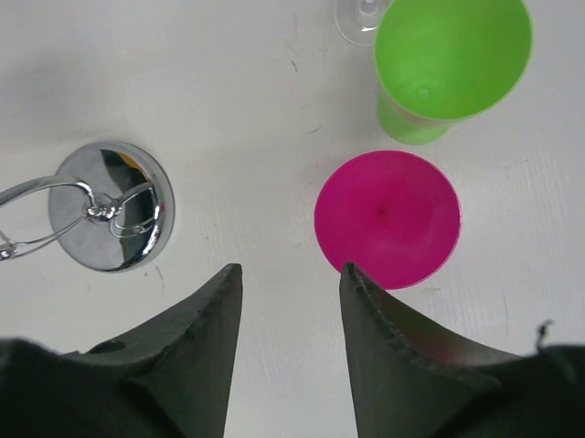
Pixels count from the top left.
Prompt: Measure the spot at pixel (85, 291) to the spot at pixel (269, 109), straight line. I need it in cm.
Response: 30.1

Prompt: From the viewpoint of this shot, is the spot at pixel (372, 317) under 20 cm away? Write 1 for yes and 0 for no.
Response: 1

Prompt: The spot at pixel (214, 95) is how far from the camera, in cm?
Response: 41.7

